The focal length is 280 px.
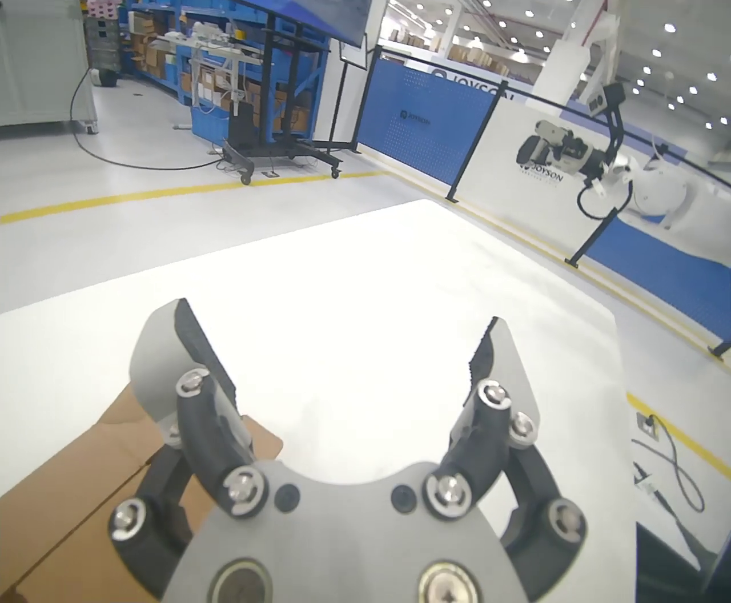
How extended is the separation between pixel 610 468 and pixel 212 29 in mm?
2969

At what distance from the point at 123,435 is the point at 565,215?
340.2 centimetres

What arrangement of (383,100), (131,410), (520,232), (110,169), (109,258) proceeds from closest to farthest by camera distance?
(131,410) < (109,258) < (110,169) < (520,232) < (383,100)

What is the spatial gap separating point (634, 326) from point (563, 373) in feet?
8.27

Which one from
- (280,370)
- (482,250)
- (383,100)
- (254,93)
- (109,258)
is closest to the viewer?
(280,370)

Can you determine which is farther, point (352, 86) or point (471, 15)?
point (471, 15)

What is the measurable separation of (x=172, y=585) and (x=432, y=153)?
3680 mm

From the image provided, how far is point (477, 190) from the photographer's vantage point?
9.739ft

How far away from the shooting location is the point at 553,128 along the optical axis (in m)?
0.42

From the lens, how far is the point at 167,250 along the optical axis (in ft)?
4.12

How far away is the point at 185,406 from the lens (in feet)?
0.25

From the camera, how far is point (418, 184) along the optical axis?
3.33 meters

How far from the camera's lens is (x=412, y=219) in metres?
0.69

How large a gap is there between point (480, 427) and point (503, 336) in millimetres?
46

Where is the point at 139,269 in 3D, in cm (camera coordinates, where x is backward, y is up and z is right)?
(-112.4, 15.6, -88.9)

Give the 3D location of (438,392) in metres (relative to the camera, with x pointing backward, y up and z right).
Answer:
(-0.315, -0.100, 0.104)

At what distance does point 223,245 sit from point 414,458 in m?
1.43

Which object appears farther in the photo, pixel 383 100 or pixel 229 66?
pixel 383 100

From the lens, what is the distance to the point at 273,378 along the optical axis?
264mm

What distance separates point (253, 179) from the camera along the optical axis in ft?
6.96

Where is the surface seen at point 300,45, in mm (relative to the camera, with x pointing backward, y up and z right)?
(-1922, 1940, -360)

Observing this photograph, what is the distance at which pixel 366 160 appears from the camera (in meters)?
3.58

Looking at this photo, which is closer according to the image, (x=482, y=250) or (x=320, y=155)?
(x=482, y=250)
